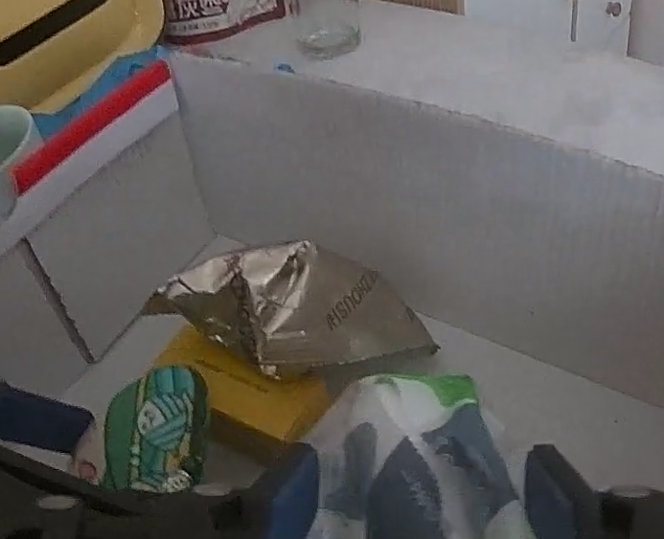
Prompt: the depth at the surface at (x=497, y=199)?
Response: It's roughly 25.0 centimetres from the lens.

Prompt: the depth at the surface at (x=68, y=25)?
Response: It's roughly 44.9 centimetres from the lens.

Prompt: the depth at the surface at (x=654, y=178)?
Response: It's roughly 20.4 centimetres from the lens.

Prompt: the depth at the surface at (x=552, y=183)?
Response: It's roughly 23.1 centimetres from the lens.

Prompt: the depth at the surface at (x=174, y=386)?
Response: It's roughly 23.6 centimetres from the lens.

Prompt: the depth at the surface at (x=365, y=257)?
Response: It's roughly 31.6 centimetres from the lens.

